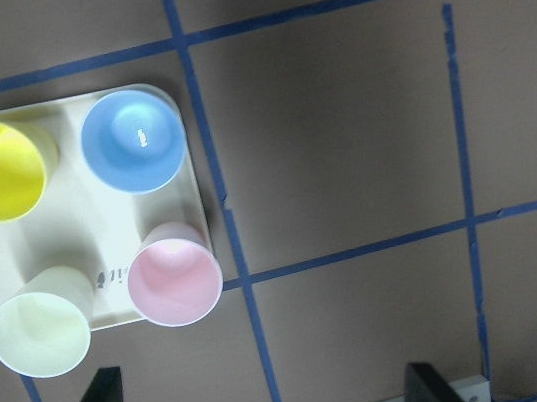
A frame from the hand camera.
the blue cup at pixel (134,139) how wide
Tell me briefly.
The blue cup at pixel (134,139): about 0.075 m.

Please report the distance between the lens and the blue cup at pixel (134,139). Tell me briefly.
I'd say 0.382 m.

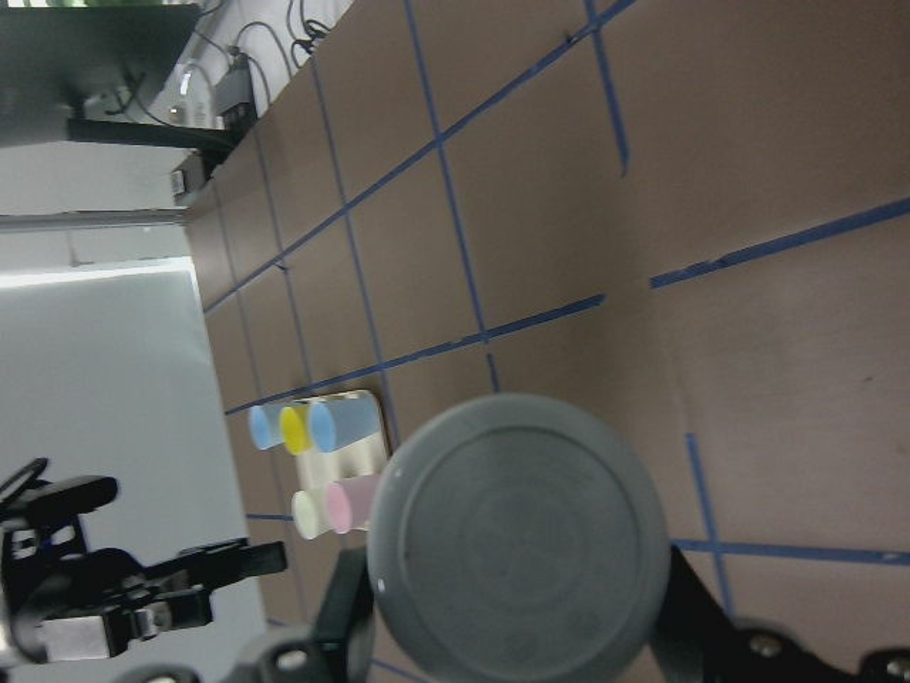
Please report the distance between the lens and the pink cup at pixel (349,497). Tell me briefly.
I'd say 0.937 m.

